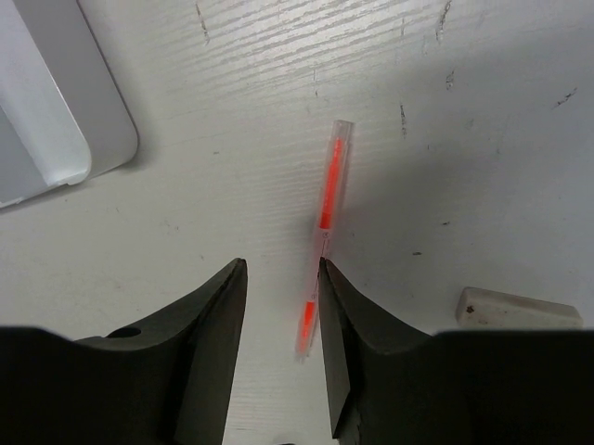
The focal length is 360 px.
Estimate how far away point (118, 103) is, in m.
0.19
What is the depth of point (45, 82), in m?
0.20
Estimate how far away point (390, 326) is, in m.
0.08
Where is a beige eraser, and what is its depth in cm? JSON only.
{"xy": [520, 311], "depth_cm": 17.9}
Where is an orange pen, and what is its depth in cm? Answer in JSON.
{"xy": [325, 204], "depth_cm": 19.1}
